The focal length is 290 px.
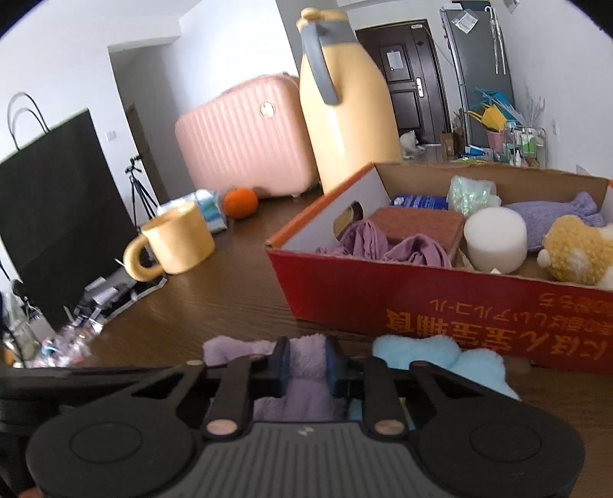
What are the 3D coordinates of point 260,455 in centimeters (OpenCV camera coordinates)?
(-1.0, 3.7, 4.9)

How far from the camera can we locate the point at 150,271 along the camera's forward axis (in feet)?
1.247

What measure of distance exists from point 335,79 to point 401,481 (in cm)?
40.5

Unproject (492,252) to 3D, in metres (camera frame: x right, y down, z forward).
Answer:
(0.151, -0.019, 0.198)

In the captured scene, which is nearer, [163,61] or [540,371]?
[540,371]

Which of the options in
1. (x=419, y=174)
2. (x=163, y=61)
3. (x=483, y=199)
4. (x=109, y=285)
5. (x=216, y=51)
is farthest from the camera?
(x=163, y=61)

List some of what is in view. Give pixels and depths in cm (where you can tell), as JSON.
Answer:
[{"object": "red box", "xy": [421, 302], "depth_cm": 15.6}, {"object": "tall yellow thermos", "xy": [345, 114], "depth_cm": 34.3}, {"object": "white sponge cylinder", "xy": [496, 239], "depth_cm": 19.8}, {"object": "black paper bag", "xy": [57, 214]}, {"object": "yellow plush toy", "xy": [575, 252]}, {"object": "purple cloth", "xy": [306, 387]}]

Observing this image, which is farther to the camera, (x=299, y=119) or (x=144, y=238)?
(x=299, y=119)

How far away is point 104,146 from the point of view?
6.474 ft

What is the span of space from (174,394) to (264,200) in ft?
1.780

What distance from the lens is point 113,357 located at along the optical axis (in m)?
0.261

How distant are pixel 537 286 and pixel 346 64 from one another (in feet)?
1.176

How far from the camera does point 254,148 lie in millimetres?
485

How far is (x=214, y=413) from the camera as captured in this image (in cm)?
6.5

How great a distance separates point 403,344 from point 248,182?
0.481 metres

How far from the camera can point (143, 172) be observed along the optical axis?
2277mm

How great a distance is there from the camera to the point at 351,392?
10.1cm

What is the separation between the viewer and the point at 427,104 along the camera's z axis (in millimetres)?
3529
